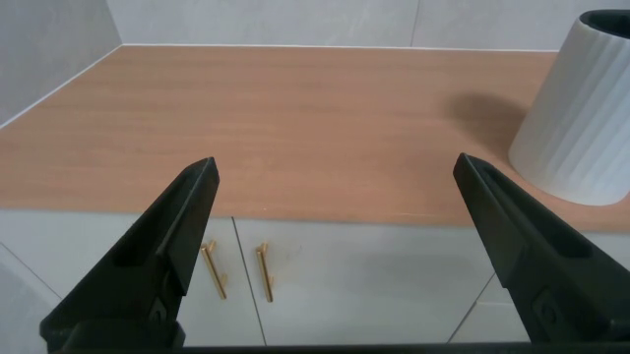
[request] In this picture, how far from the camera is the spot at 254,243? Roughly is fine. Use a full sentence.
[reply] In camera coordinates, the spot at 254,243 has a depth of 0.46 m.
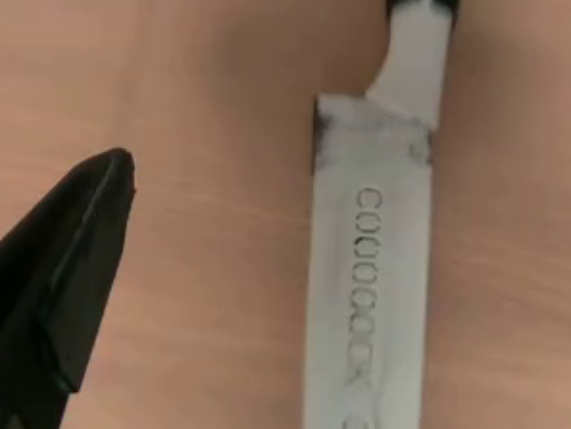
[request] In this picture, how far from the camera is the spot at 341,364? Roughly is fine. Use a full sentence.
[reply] In camera coordinates, the spot at 341,364 has a depth of 0.23 m.
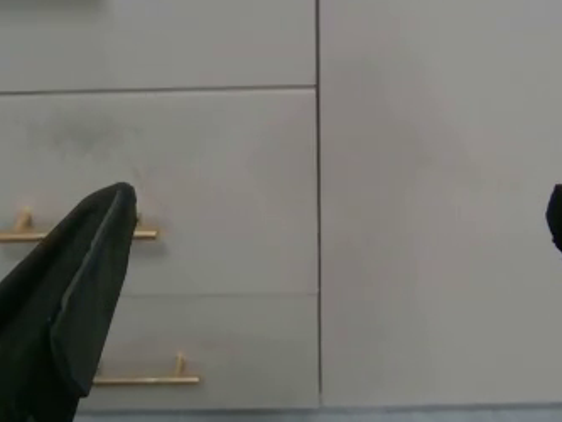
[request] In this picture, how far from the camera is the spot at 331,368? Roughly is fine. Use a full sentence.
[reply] In camera coordinates, the spot at 331,368 has a depth of 0.66 m.
